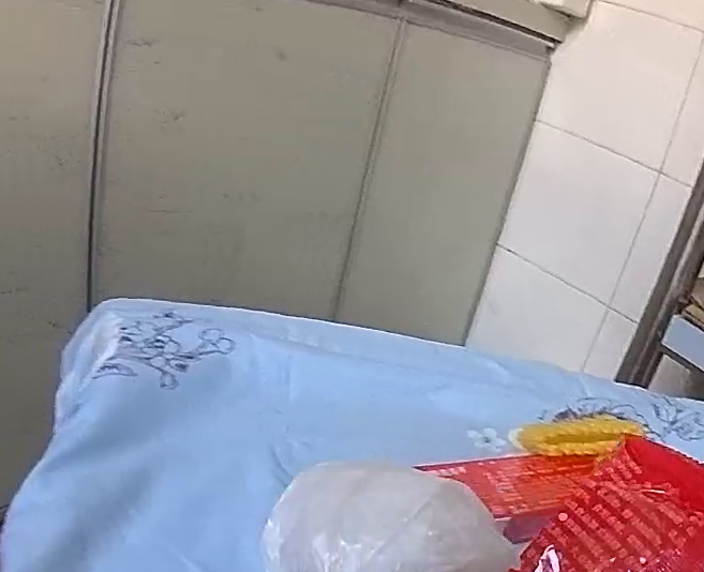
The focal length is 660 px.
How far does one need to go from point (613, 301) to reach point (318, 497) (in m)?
1.047

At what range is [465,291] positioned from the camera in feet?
4.018

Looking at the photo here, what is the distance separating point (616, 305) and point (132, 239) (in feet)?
2.548

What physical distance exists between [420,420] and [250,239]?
1.688 ft

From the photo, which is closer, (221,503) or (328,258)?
(221,503)

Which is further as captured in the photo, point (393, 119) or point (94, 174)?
point (393, 119)

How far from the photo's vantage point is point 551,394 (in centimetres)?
40.8

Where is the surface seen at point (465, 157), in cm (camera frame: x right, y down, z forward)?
(18.0, -21.1, 104.8)

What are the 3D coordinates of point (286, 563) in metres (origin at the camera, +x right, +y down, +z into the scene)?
(-0.012, 0.050, 0.112)

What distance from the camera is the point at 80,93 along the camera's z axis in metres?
0.603

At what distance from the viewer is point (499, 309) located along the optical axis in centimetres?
123.8

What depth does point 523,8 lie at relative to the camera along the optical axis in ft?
3.145

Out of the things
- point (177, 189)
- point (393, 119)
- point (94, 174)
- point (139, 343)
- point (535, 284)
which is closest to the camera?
point (139, 343)

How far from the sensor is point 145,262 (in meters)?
0.739

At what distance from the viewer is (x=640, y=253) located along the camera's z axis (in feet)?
3.341

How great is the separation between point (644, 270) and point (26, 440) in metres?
0.947

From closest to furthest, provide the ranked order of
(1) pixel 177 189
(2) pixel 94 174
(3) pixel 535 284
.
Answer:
(2) pixel 94 174 < (1) pixel 177 189 < (3) pixel 535 284

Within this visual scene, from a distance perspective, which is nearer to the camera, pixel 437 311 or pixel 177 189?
pixel 177 189

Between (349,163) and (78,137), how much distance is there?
38.1 centimetres

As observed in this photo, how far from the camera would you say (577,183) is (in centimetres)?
108.8

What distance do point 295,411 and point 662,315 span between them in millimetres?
424

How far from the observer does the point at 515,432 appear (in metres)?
0.378

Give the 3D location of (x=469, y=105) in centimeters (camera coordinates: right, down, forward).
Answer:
(18.0, -28.7, 100.0)
